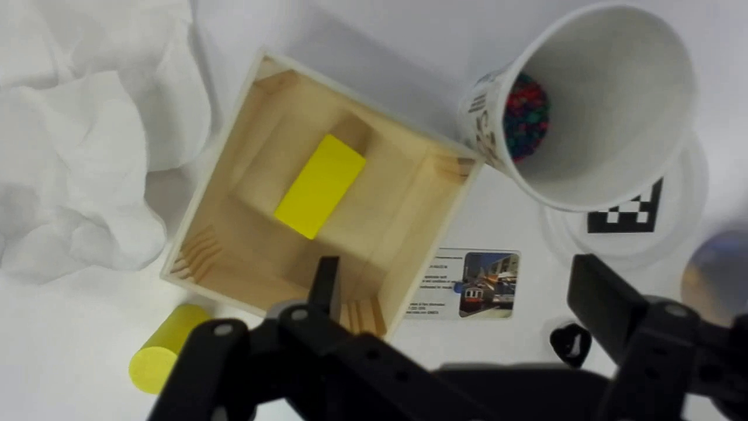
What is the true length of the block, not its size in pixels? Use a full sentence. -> The physical length of the block comes to roughly 6 cm.
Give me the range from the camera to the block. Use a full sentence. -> From where the picture was taken, the block is about 26 cm away.
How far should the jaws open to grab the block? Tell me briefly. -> The true width of the block is 3 cm.
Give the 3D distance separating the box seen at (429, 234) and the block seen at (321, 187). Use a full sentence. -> As the crow flies, the box to the block is 7 cm.
